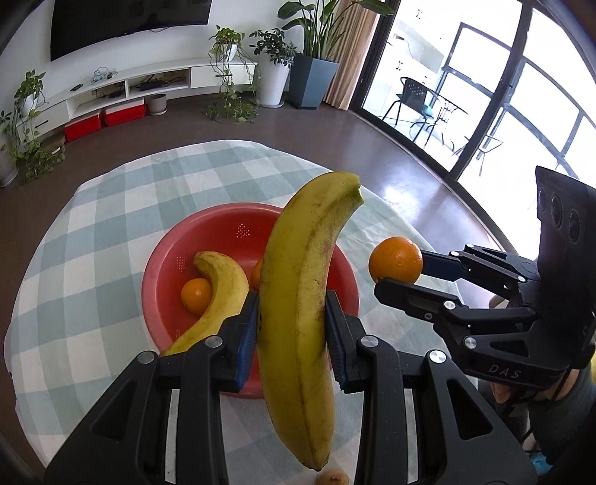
Of the spot at (410, 306) and the spot at (327, 396), the one in front from the camera's view is the spot at (327, 396).
The range from the camera to the spot at (129, 258) is 241mm.
The z-distance from the camera to the spot at (170, 113) is 1453mm.
The spot at (129, 258) and the spot at (310, 189) sit about 253mm from each other.
The 3D distance between the spot at (327, 396) and the spot at (410, 306) comes to 71mm.
The real-world distance between the spot at (251, 215) and the spot at (157, 156) is approximately 277mm.
Between the spot at (157, 156) and the spot at (251, 215), the one closer to the camera is the spot at (251, 215).
The spot at (310, 189) lies at roughly 117mm from the camera.
